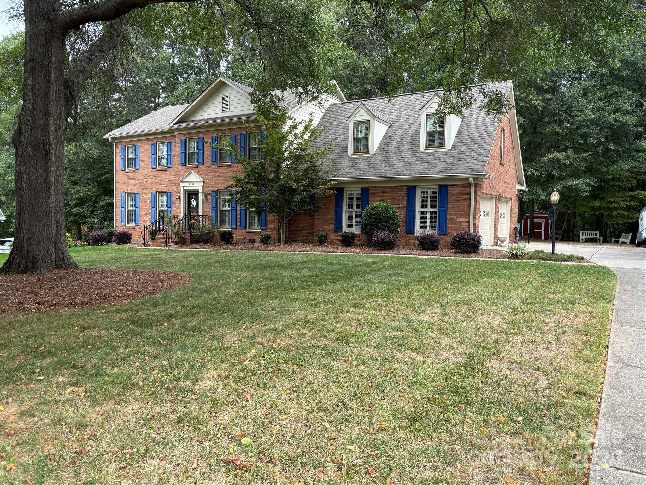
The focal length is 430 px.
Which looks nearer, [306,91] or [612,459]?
[612,459]

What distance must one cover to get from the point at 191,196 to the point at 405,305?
55.3 ft

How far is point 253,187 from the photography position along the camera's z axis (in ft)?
54.4

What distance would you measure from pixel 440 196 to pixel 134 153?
16121 millimetres

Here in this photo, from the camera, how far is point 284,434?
2701mm

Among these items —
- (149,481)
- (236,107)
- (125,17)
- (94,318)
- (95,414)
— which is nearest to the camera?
(149,481)

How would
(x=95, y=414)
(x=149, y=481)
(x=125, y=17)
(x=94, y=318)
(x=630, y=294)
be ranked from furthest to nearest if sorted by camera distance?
(x=125, y=17)
(x=630, y=294)
(x=94, y=318)
(x=95, y=414)
(x=149, y=481)

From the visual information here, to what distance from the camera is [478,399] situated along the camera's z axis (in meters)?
3.17

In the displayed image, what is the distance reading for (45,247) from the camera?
26.2ft

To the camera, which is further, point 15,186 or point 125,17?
point 125,17

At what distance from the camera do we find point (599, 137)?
24406 millimetres

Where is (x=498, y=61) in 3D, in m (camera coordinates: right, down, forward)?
(3.46, -3.56, 8.51)

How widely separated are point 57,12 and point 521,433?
957cm

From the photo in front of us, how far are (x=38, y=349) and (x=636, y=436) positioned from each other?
5004 millimetres

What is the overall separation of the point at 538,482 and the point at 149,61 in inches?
1104

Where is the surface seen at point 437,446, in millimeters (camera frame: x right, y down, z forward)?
(683, 1210, 2568)

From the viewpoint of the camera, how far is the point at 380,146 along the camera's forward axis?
1772cm

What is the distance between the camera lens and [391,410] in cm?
299

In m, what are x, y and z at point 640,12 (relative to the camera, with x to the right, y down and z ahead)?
(5.16, -3.73, 7.00)

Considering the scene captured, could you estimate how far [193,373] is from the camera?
366 centimetres

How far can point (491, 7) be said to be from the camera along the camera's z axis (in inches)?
325

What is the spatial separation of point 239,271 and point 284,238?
7.91 meters

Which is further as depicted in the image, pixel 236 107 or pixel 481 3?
pixel 236 107
